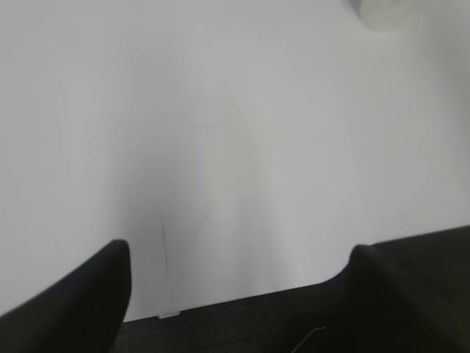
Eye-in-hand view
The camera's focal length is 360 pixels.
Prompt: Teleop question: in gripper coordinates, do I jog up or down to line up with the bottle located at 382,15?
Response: up

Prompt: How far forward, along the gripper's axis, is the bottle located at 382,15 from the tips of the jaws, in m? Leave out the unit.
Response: 0.332

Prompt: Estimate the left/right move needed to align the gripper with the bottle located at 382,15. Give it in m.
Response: 0.158 right

